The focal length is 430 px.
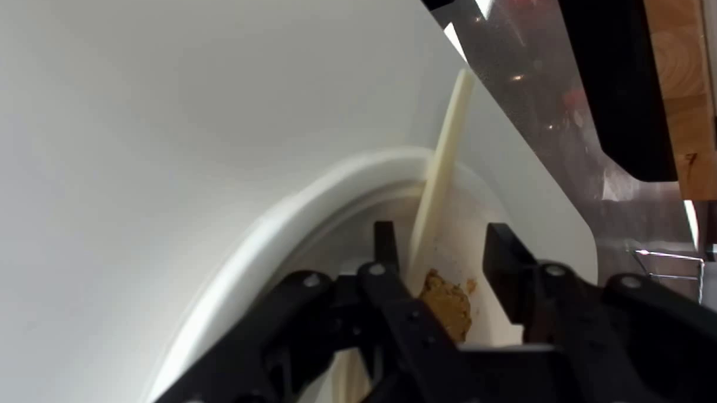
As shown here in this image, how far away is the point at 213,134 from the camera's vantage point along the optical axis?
5.06 inches

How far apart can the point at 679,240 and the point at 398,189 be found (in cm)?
498.2

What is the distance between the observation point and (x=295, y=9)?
0.490 feet

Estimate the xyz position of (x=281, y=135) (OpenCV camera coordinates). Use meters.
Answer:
(-0.026, -0.022, 0.145)

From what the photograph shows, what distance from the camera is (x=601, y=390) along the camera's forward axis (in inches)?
2.87

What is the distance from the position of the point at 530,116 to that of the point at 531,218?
1.975 metres

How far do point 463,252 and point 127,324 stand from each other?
0.146 metres

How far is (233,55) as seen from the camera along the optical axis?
5.25 inches

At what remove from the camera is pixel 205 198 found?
126 mm

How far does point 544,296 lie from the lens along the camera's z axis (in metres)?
0.110

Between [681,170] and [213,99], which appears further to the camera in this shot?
[681,170]

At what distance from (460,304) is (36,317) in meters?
0.152

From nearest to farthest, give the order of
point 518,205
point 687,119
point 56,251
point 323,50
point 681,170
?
point 56,251 < point 323,50 < point 518,205 < point 687,119 < point 681,170

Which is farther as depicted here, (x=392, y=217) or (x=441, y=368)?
(x=392, y=217)

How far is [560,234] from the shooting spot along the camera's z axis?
12.01 inches

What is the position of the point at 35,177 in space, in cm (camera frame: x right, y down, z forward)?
(-7.3, -0.5, 9.8)

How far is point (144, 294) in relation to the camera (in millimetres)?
114

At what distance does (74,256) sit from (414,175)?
11.6cm

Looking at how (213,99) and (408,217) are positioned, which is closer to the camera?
(213,99)

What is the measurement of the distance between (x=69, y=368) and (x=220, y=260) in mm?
44

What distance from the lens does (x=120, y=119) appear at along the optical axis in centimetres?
11.1

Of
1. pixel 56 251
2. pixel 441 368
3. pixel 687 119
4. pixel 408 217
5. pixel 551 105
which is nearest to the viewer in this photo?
pixel 441 368

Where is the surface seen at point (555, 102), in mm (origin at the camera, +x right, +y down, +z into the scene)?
(1026, -519, 2261)
